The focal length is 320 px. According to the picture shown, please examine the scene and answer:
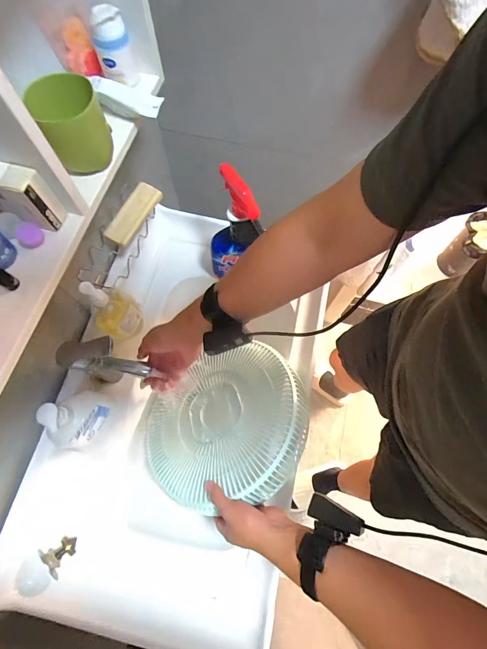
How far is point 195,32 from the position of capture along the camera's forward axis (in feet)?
2.286

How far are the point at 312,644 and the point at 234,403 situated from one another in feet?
2.231

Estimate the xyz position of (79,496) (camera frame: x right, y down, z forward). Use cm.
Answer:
(-33.3, 34.9, 65.4)

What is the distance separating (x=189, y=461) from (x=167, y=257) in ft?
1.628

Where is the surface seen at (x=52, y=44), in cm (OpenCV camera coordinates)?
(-26.1, -38.3, 44.0)

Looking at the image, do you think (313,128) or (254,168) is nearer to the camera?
(313,128)

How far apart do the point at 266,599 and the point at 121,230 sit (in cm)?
73.3

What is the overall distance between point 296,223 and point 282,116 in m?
0.464

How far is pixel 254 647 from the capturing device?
525mm

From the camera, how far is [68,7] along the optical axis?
0.424 m

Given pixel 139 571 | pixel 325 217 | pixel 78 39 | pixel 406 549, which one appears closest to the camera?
pixel 325 217

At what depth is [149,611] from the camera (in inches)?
21.62

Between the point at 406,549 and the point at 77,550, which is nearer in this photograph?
the point at 77,550

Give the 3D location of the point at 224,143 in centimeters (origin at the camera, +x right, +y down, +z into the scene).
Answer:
(-4.5, -43.5, 77.4)

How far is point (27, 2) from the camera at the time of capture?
0.410m

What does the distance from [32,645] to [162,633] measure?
0.826ft

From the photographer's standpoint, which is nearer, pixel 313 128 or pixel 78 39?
pixel 78 39

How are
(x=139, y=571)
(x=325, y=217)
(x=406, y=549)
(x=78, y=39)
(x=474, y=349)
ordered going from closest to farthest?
1. (x=474, y=349)
2. (x=325, y=217)
3. (x=78, y=39)
4. (x=139, y=571)
5. (x=406, y=549)

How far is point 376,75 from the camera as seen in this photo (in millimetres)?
604

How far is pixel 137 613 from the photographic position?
1.788 ft

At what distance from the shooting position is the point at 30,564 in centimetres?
56.3

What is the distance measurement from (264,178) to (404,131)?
0.627 metres

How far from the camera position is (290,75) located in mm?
599
